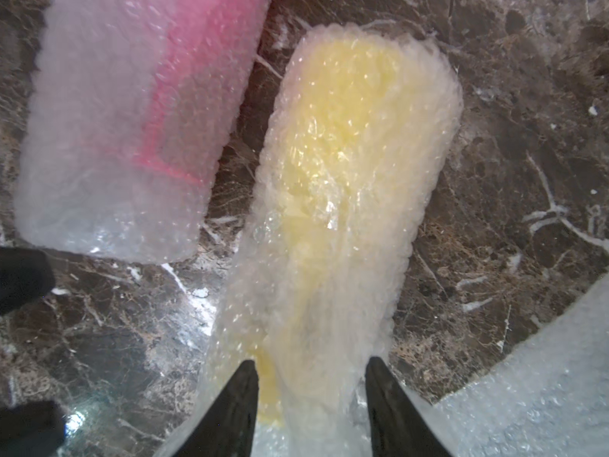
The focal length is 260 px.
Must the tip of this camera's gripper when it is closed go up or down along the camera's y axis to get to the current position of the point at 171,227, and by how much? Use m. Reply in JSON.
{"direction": "up", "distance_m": 0.050}

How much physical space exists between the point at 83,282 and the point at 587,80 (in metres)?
0.412

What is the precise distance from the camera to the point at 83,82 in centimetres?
11.7

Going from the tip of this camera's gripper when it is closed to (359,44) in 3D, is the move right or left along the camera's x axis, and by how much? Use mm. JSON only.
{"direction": "right", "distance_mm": 22}

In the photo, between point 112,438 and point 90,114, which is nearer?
point 90,114

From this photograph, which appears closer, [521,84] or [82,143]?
[82,143]

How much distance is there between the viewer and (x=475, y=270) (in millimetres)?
190

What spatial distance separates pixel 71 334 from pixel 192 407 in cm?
10.9

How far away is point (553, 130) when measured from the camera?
18.8 cm

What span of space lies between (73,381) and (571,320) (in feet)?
1.250

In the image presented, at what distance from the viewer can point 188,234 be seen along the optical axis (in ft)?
0.533

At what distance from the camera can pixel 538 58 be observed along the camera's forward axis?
188mm

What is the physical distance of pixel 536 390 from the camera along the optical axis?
0.183m

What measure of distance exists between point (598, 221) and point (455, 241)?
107 mm

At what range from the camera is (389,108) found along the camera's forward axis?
11.9 centimetres

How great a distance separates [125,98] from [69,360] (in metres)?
0.201

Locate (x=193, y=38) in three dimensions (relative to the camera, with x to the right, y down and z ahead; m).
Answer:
(-0.055, -0.088, 0.128)

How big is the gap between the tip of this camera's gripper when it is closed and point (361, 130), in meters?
0.099

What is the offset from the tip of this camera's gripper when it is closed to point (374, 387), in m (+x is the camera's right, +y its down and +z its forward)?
(0.020, -0.002, -0.012)

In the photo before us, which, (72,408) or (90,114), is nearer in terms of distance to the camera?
(90,114)

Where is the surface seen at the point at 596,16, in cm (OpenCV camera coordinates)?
(22.1, -14.9, 18.6)

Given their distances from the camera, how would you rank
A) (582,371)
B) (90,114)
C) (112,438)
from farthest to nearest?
(112,438)
(582,371)
(90,114)

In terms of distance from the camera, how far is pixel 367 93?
0.117m

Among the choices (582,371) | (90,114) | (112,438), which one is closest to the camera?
(90,114)

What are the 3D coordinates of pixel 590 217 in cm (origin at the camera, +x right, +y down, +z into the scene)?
(21.4, -0.8, 18.6)

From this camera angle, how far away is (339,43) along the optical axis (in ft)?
0.386

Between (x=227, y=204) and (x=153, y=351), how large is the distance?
121 millimetres
